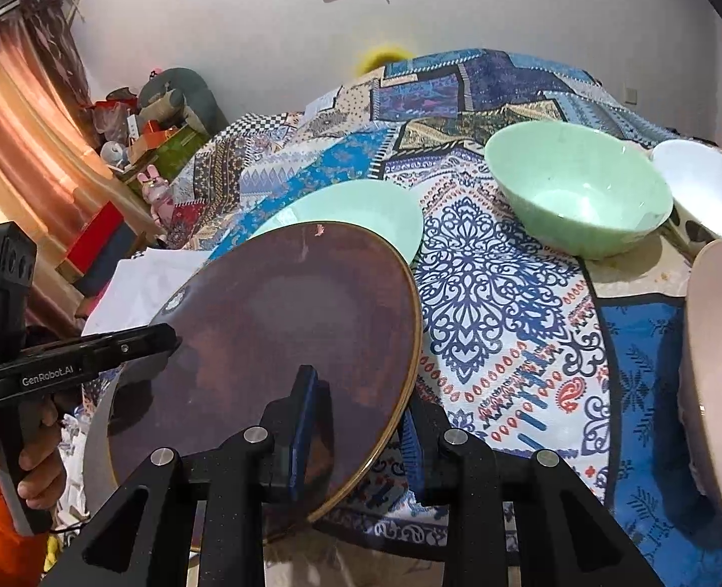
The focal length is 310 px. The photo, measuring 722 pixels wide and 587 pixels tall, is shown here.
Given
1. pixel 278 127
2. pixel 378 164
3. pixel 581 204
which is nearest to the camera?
pixel 581 204

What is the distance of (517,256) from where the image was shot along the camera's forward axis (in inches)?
7.06

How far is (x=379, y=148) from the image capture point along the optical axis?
0.347m

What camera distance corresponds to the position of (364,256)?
0.505 feet

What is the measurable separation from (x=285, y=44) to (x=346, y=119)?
972 millimetres

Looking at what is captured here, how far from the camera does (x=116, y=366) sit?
0.139 m

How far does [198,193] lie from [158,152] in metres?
0.642

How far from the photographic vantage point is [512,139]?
202mm

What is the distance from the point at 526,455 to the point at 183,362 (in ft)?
0.641

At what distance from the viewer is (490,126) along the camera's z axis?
14.18 inches

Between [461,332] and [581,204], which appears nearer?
[461,332]

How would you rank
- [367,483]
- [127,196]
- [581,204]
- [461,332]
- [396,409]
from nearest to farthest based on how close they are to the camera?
[396,409] < [367,483] < [461,332] < [581,204] < [127,196]

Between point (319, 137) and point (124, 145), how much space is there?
153.5cm

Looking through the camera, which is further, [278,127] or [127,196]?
[127,196]

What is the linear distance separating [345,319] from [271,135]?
825 mm

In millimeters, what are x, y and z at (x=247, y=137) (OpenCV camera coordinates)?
(-328, -459, 782)

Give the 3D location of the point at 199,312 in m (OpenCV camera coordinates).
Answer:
(-0.110, 0.012, 0.192)

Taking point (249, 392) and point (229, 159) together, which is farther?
point (229, 159)

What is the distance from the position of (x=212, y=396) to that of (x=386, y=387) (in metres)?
0.099

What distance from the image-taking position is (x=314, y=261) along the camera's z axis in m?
0.174

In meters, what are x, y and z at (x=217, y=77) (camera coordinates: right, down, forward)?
(-0.735, -1.137, 1.202)

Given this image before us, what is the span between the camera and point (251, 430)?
0.075m

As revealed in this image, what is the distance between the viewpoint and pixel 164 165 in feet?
3.798
